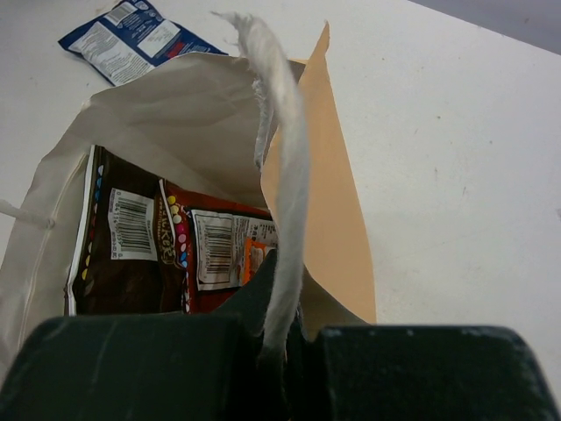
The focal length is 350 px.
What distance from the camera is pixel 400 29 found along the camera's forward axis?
0.512 meters

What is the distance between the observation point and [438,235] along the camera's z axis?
0.413m

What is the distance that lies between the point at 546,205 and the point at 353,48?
1.091ft

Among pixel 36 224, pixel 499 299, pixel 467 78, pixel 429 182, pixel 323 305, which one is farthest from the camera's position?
pixel 467 78

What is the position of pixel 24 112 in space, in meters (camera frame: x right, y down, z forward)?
(-0.347, -0.136, 0.449)

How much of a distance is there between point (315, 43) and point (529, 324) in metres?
0.454

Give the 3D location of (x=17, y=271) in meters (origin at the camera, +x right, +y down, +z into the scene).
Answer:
(-0.136, 0.028, 0.171)

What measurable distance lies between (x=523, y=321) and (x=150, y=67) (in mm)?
559

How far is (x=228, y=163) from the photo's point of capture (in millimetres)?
238

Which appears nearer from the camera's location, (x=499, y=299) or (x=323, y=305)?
(x=323, y=305)

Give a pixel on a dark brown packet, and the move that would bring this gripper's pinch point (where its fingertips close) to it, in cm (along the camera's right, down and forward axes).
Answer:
(124, 254), offset (-9.4, 0.5, 5.1)

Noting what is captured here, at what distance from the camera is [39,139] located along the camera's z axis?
438mm

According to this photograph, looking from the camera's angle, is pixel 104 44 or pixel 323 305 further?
pixel 104 44

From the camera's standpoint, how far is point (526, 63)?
498 mm

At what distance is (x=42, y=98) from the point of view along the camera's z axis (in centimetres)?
45.6

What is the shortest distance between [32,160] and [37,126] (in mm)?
50

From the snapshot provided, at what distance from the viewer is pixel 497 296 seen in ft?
1.288

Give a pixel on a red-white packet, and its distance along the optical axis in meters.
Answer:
[220, 254], 0.236 meters

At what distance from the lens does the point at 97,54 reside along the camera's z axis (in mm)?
456
